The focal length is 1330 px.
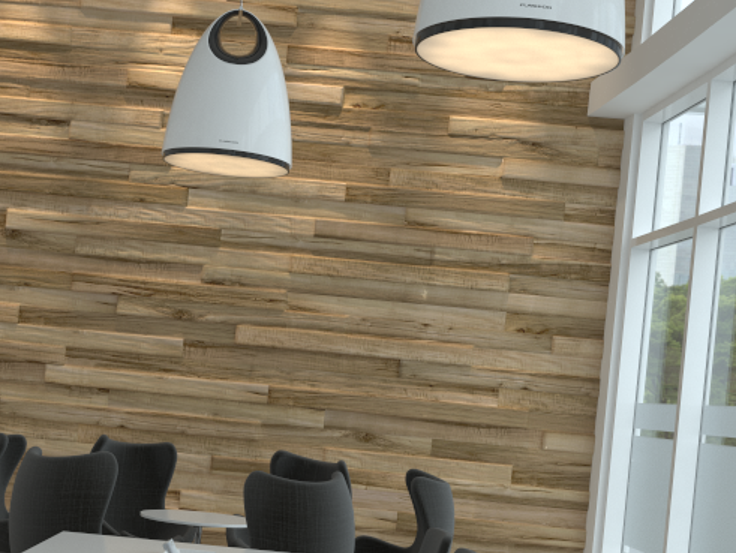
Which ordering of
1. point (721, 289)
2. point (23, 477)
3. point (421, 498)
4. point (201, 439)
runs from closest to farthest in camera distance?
point (23, 477) → point (421, 498) → point (721, 289) → point (201, 439)

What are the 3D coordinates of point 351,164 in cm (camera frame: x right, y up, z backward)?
(-15, 99, -1199)

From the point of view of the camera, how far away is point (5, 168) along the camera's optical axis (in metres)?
12.0

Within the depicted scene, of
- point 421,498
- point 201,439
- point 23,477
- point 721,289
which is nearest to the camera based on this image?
point 23,477

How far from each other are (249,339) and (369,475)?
161 cm

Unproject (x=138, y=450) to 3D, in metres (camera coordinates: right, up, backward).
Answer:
(-1.78, -1.35, -10.20)

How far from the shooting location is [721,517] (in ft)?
30.4

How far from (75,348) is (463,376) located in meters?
3.48

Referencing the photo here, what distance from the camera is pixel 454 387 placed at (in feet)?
38.7

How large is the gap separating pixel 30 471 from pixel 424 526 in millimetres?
2583

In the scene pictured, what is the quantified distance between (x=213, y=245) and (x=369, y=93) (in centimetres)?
193

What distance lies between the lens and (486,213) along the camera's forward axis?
1191cm

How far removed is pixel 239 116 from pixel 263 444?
13.0 feet

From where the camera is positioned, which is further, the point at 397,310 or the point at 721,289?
the point at 397,310

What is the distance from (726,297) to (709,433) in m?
0.99

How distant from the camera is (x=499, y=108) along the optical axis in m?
12.0

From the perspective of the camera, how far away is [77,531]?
7.41 m

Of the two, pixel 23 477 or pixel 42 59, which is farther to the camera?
pixel 42 59

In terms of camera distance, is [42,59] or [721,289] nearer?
[721,289]

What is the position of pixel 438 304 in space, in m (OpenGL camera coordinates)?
(0.62, -0.26, -11.86)

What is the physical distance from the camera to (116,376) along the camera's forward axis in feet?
38.6

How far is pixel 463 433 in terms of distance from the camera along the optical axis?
11.8 meters

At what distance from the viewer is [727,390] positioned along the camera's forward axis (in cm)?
949
